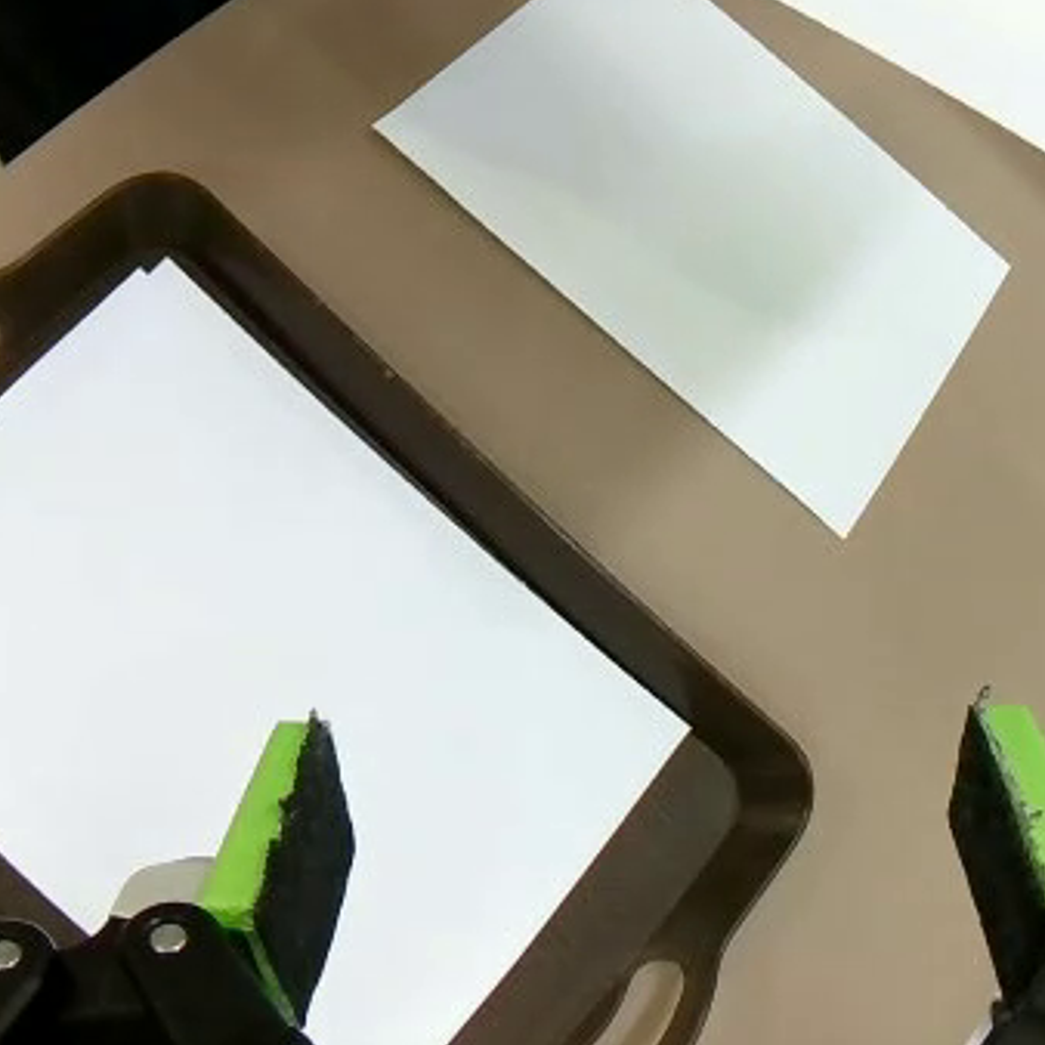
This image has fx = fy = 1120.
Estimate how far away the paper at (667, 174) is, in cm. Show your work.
Physical span ~ 29.1 cm
Opposite edges: (500, 28), (926, 400)
Span in pixels = sqrt((926 - 500)**2 + (400 - 28)**2) = 566 px
Depth = focal length * physical span / span in pixels = 1120 * 29.1 / 566 = 57.6 cm
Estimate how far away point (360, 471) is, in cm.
44.2
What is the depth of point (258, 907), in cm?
9.9
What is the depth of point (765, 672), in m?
0.478
